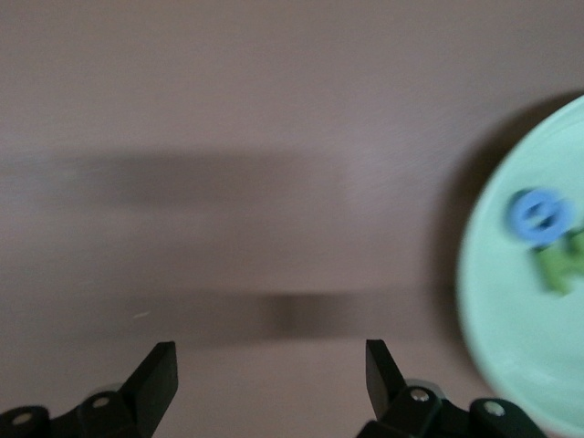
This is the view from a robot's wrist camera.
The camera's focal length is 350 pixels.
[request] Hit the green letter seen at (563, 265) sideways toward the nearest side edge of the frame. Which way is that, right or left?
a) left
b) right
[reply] b
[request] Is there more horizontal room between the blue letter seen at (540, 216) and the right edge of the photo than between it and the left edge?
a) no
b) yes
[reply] a
